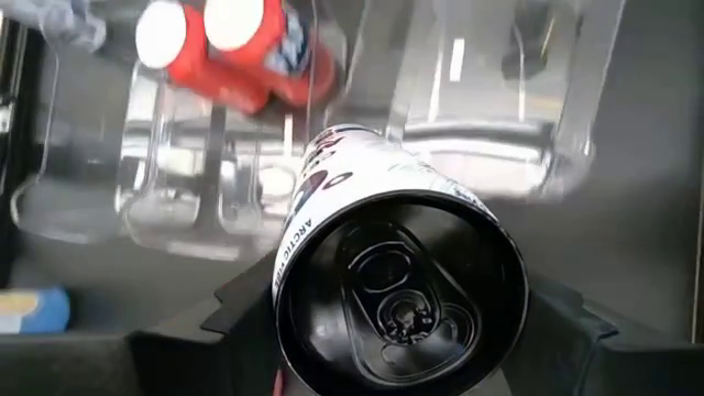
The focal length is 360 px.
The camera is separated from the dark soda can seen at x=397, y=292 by 7.8cm.
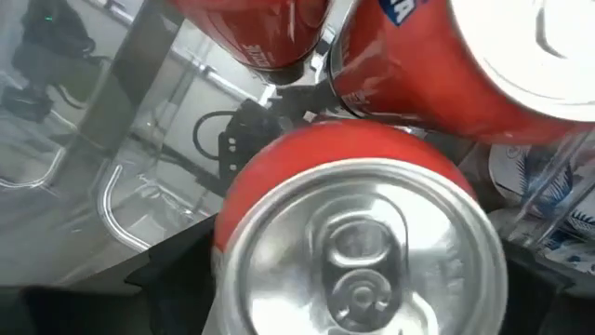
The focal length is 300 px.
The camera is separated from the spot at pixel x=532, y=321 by 6.3cm.
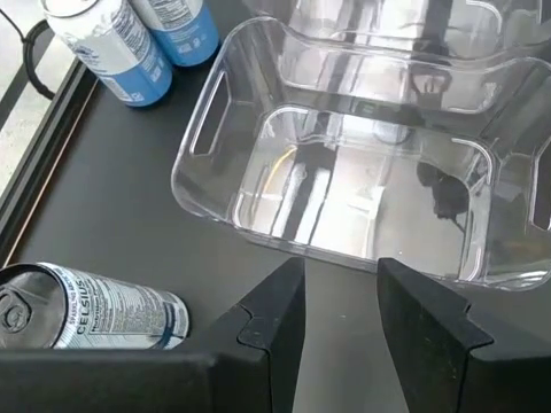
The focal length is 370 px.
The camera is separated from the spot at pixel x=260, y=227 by 35.6cm.
